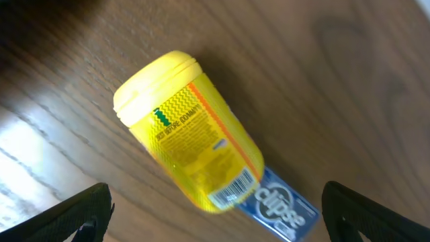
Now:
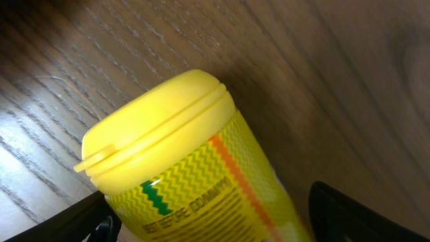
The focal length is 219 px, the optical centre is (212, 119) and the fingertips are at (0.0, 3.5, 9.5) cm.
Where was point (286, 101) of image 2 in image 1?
[241, 72]
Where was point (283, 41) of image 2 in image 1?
[235, 30]
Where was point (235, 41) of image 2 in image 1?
[202, 32]
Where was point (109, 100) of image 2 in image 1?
[118, 78]
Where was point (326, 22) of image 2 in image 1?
[264, 15]
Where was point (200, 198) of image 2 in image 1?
[185, 115]
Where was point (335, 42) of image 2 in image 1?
[272, 28]
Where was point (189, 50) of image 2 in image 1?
[171, 41]
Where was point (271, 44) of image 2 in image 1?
[227, 33]
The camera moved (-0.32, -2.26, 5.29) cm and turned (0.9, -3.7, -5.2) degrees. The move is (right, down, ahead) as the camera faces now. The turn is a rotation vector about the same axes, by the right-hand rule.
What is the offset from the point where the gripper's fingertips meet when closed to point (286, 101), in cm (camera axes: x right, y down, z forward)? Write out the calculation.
Same point in image 1: (241, 72)
Lens distortion: small
With the camera's turn undone = (241, 72) rotated by (-0.9, 3.7, 5.2) degrees = (259, 79)
Shift in x = 259 − 286 = -27 px
Pixels from centre = 259 − 212 = 47 px
Depth = (focal length × move right − pixels from centre × move ahead) ÷ shift = (219 × (-0.32) − 47 × 5.29) ÷ (-27) = (-70.08 − 248.63) ÷ (-27) = -318.71 ÷ (-27) = 11.8 cm
Right of the camera = (x − centre x) × depth ÷ focal length = (286 − 212) × 11.8 ÷ 219 = 4.0 cm
Down from the camera = (y − centre y) × depth ÷ focal length = (101 − 119) × 11.8 ÷ 219 = -1.0 cm
Offset = (right, down, depth) − fingertips = (4.0, -1.0, 11.8) − (0.0, 3.5, 9.5) = (4.0, -4.5, 2.3) cm
Would closing now pinch that exact spot? no
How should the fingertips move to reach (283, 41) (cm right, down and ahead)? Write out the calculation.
Same point in image 1: (235, 30)
Lens distortion: small
With the camera's turn undone = (235, 30) rotated by (-0.9, 3.7, 5.2) degrees = (257, 36)
Shift in x = 257 − 283 = -26 px
Pixels from centre = 257 − 212 = 45 px
Depth = (focal length × move right − pixels from centre × move ahead) ÷ shift = (219 × (-0.32) − 45 × 5.29) ÷ (-26) = (-70.08 − 238.05) ÷ (-26) = -308.13 ÷ (-26) = 11.9 cm
Right of the camera = (x − centre x) × depth ÷ focal length = (283 − 212) × 11.9 ÷ 219 = 3.9 cm
Down from the camera = (y − centre y) × depth ÷ focal length = (41 − 119) × 11.9 ÷ 219 = -4.2 cm
Offset = (right, down, depth) − fingertips = (3.9, -4.2, 11.9) − (0.0, 3.5, 9.5) = (3.9, -7.7, 2.4) cm
Would closing now pinch that exact spot? no
